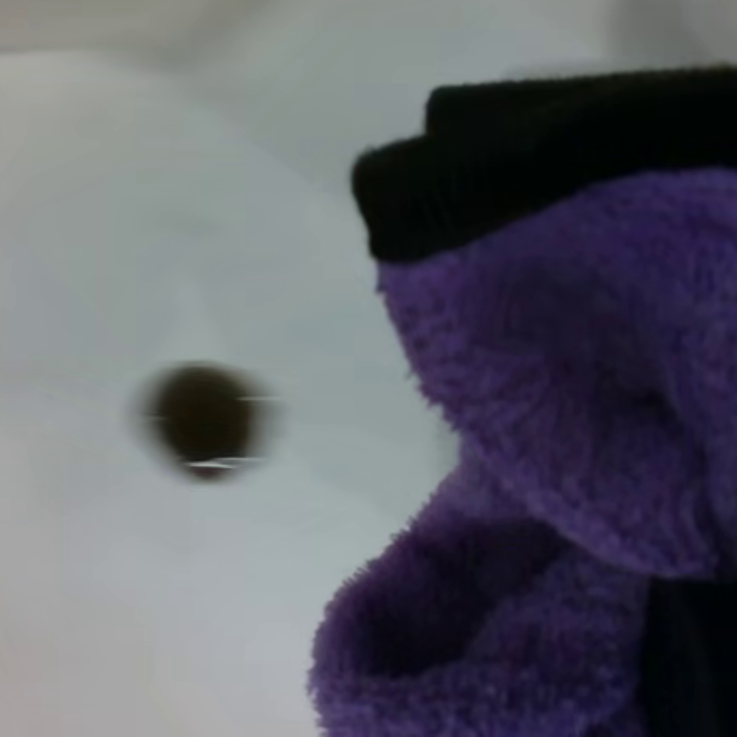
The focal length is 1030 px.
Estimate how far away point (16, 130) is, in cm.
21.9
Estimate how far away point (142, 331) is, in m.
0.220
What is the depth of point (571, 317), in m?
0.108
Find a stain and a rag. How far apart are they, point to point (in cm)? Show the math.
Stain: pixel (205, 417), depth ≈ 22.1 cm
Rag: pixel (627, 433), depth ≈ 11.0 cm
Difference across the image ≈ 6.0 cm
Depth difference = 22.1 - 11.0 = 11.1 cm
Straight-line distance = sqrt(difference across the image^2 + depth difference^2) = sqrt(6.0^2 + 11.1^2) = 12.6 cm
